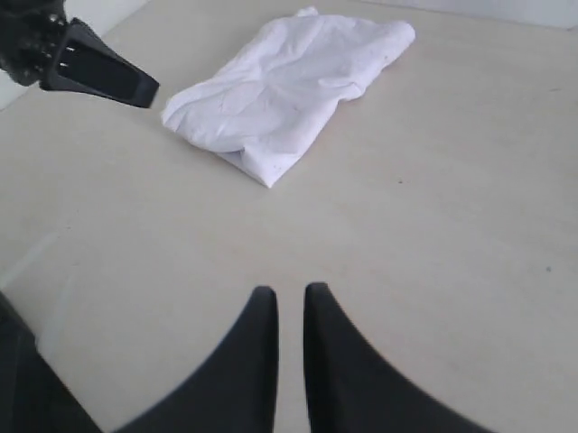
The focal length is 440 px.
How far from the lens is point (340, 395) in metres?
0.069

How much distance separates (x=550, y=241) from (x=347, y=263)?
188 mm

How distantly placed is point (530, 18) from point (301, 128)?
0.350m

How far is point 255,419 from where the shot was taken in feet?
0.204

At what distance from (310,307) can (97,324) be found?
452 mm

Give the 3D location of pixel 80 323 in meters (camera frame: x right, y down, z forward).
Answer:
(-0.227, 0.137, 0.494)

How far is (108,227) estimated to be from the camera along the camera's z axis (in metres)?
0.576

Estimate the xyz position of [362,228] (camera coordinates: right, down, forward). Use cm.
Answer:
(8.0, 3.2, 47.5)

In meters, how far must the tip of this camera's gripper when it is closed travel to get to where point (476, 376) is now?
0.303

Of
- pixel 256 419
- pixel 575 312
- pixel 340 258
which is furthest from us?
pixel 340 258

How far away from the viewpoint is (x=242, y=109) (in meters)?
0.625

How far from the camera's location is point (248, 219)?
524 mm

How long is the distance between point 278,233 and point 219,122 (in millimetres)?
197

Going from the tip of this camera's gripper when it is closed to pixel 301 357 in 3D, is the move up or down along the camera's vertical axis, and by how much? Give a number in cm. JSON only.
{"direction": "down", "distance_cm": 11.1}

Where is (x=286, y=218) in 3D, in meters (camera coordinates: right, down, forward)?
(-0.001, 0.023, 0.511)

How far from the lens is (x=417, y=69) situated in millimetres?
616

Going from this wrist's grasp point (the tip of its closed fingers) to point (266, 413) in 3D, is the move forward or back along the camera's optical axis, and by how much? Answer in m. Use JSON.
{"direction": "back", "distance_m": 0.046}

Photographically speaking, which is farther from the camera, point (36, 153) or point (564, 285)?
point (36, 153)

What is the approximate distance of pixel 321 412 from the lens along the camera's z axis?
0.255 ft

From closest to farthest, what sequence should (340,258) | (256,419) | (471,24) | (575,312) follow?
(256,419)
(575,312)
(340,258)
(471,24)

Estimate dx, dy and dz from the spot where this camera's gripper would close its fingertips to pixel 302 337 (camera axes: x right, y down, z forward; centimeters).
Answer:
(1.2, 9.7, 29.7)

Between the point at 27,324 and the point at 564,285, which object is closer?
the point at 564,285

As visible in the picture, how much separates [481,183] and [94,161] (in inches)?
21.15

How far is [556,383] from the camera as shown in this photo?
1.123ft

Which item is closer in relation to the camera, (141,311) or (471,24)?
(141,311)

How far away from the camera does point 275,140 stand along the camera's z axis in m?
0.567

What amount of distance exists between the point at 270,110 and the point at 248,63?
0.370ft
